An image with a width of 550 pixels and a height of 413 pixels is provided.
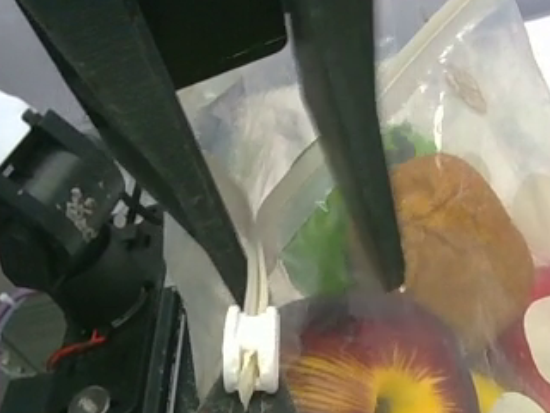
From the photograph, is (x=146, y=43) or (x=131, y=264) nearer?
(x=146, y=43)

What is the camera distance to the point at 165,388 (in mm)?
434

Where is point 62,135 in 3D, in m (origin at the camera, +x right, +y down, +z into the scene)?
(-0.127, -0.042, 0.411)

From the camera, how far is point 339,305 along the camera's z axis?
0.567ft

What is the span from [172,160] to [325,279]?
55 millimetres

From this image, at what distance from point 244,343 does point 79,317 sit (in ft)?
1.207

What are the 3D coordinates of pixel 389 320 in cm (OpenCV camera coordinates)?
(3.0, 3.0, 17.5)

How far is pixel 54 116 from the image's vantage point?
16.26 inches

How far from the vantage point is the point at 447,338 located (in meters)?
0.181

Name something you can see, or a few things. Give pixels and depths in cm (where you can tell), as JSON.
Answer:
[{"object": "white slider", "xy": [251, 351], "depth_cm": 12.5}, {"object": "brown kiwi", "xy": [458, 236]}, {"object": "red-yellow apple", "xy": [389, 400], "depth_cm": 16.5}]

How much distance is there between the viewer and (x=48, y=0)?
0.132 metres

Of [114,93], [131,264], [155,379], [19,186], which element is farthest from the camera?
[131,264]

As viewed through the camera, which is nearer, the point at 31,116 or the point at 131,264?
the point at 31,116

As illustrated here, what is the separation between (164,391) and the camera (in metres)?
0.431

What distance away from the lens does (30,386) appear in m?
0.466

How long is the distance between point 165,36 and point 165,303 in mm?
331

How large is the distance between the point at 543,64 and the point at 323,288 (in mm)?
441

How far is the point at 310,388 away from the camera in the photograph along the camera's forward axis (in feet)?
0.525
